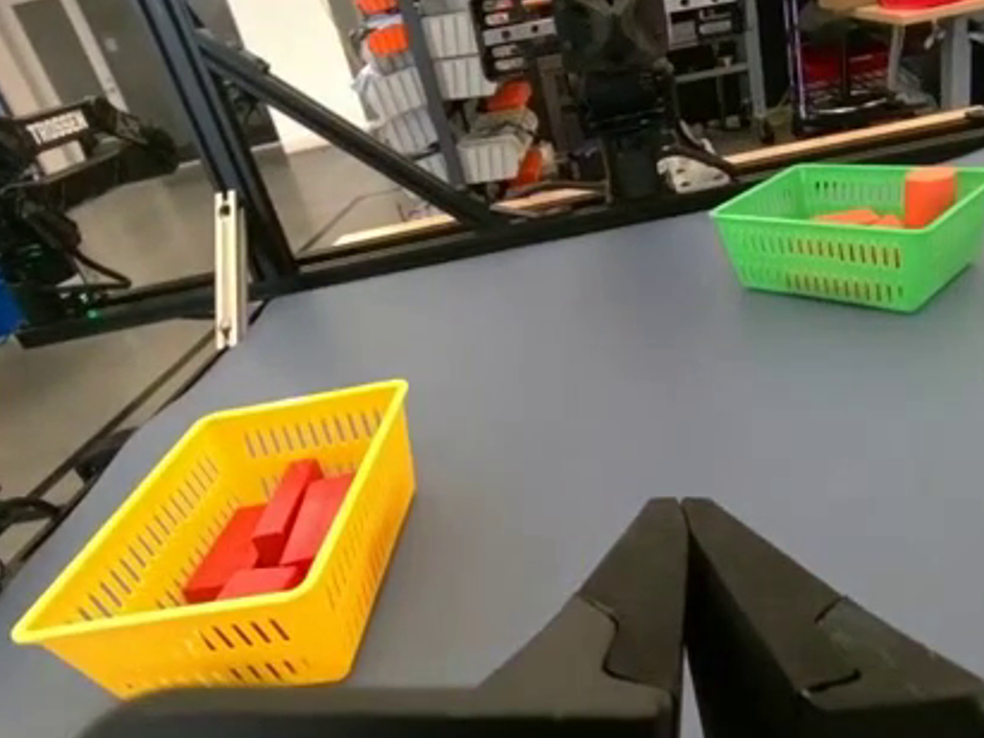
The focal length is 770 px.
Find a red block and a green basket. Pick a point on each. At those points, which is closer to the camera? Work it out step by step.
Red block: at (230, 543), depth: about 35.7 cm
Green basket: at (882, 268), depth: about 43.7 cm
Comparison: 35.7 < 43.7
Closer to the camera: red block
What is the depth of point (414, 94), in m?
2.654
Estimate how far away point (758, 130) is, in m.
3.939
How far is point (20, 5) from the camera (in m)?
3.711
